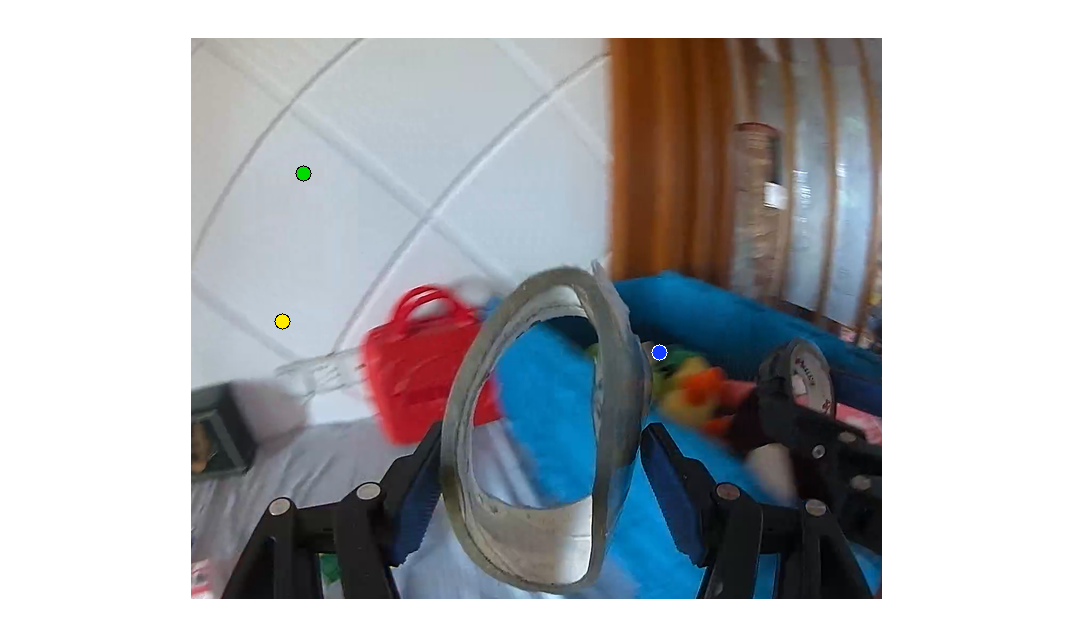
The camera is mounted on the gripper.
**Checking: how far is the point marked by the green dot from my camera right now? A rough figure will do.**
0.46 m

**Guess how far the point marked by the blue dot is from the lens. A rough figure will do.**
0.49 m

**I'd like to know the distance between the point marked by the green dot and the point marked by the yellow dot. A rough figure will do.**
0.29 m

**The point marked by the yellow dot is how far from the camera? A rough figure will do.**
0.51 m

